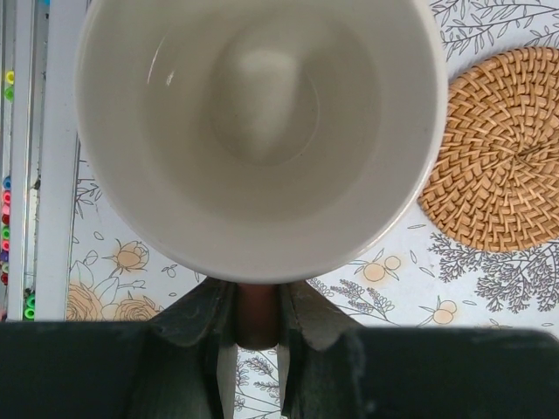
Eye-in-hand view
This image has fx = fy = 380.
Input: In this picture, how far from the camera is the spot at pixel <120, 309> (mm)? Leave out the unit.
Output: 215
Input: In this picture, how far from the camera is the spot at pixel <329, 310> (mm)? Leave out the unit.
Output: 88
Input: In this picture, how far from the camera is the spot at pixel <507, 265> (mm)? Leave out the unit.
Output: 205
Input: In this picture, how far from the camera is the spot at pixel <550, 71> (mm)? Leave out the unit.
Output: 177
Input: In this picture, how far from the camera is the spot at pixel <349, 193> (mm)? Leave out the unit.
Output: 94
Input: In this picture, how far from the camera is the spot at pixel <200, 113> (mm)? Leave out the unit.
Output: 125
